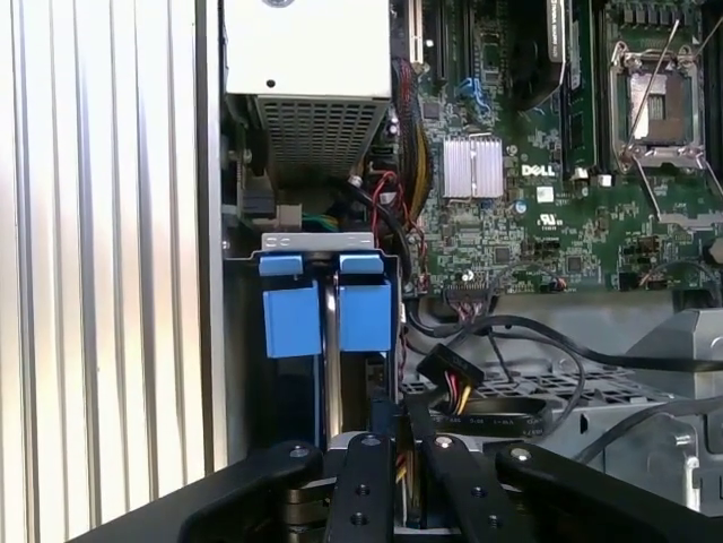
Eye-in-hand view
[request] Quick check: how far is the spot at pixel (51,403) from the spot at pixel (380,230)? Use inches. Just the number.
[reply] 7.1
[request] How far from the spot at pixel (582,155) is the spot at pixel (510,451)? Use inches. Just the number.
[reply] 11.1
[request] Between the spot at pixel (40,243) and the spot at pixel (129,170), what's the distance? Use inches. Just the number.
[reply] 1.5
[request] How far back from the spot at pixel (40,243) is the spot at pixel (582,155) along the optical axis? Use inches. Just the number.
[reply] 6.7
